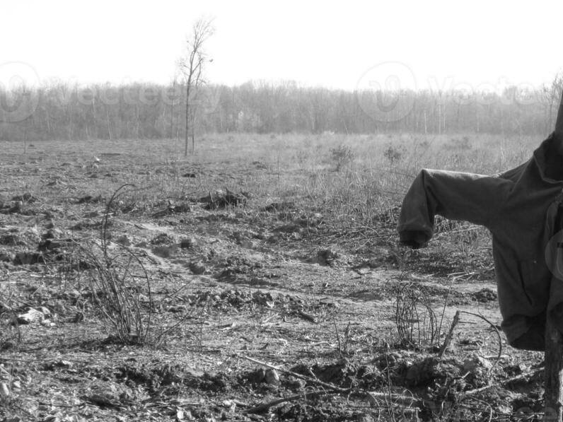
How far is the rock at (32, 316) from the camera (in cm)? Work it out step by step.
Endpoints: (16, 317), (51, 314)
Real size ≈ 27.3 cm
Apparent size = √((51 - 16)² + (317 - 314)²) = 35 px
Focal length ≈ 760 px
Distance = focal length · real size / apparent size = 760 · 27.3 / 35 = 592.8 cm
